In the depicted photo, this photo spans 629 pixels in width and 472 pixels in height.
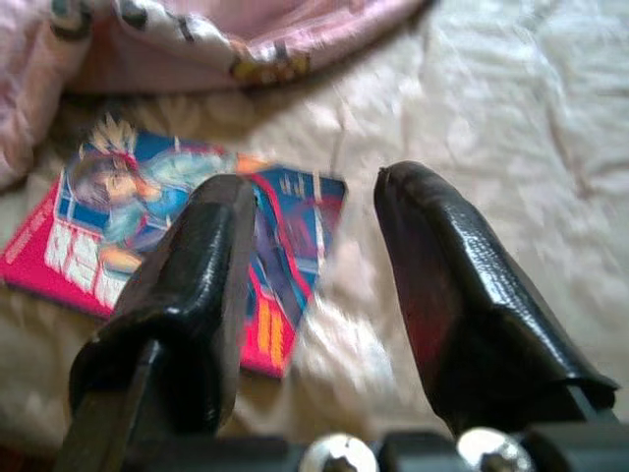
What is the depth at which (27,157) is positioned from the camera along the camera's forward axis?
29.2cm

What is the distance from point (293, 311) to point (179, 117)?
20.2 centimetres

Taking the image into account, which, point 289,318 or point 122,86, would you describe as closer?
point 289,318

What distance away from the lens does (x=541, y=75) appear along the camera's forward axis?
0.39 metres

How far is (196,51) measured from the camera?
30.5 cm

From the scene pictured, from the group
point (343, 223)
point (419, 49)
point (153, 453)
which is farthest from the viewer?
point (419, 49)

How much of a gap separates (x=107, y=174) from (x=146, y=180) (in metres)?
0.03

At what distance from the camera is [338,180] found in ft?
0.95

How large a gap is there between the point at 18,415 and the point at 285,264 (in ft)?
0.64

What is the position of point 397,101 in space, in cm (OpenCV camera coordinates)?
(7.7, -12.0, 36.2)

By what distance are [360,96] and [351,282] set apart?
18.6cm

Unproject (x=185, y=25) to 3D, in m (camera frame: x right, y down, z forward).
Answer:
(-0.096, -0.155, 0.294)

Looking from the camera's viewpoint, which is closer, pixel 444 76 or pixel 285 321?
pixel 285 321

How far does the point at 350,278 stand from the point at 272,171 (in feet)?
0.33

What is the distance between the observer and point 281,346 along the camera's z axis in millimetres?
231

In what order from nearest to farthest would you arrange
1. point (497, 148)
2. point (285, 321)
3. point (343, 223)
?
point (285, 321) < point (343, 223) < point (497, 148)

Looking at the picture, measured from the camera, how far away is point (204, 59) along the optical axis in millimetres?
312

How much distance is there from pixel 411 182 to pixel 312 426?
191mm

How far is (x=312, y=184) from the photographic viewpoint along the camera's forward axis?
0.29 m

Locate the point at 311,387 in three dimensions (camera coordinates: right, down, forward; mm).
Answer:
(-2, 89, 228)

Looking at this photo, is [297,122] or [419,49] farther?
[419,49]

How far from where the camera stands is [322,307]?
0.25m

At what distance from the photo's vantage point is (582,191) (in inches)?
12.49
